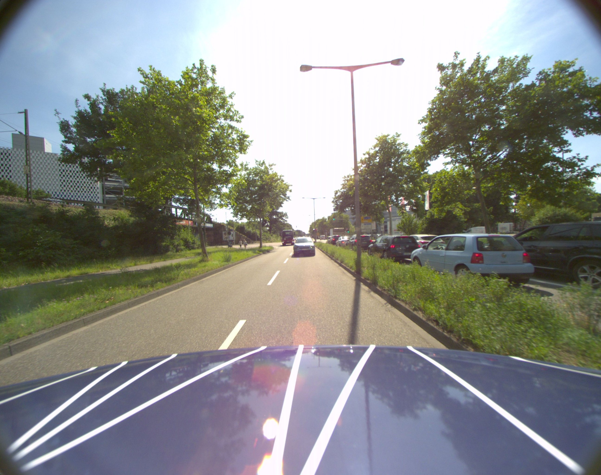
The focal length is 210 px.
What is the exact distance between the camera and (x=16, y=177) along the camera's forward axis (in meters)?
58.5

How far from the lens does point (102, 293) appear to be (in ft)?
19.9

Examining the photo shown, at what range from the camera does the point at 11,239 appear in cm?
1227

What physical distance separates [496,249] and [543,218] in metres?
18.2

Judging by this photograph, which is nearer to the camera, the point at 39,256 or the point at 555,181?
the point at 555,181

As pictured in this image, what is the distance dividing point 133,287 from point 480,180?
1901 centimetres

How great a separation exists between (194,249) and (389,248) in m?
28.7

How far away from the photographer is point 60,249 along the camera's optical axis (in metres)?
15.4

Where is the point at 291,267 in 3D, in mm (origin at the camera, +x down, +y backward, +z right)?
(1536, -11626, -569)

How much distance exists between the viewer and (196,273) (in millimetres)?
9418

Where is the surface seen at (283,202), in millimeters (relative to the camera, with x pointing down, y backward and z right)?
(-5704, -32191, -2731)

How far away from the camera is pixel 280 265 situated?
41.6ft

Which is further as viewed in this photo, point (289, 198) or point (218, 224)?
point (218, 224)

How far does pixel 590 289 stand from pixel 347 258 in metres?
8.36

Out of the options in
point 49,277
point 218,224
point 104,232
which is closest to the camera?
point 49,277

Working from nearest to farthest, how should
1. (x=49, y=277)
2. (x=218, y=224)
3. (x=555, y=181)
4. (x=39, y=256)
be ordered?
(x=49, y=277), (x=555, y=181), (x=39, y=256), (x=218, y=224)

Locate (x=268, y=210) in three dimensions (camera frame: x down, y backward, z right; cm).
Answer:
(-472, -3347, -534)

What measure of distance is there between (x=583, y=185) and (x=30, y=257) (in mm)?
31283

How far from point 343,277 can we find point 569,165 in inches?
467

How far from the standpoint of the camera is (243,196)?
88.1 ft

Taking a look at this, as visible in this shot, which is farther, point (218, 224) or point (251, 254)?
point (218, 224)

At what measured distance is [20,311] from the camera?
201 inches

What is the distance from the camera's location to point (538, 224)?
688 inches
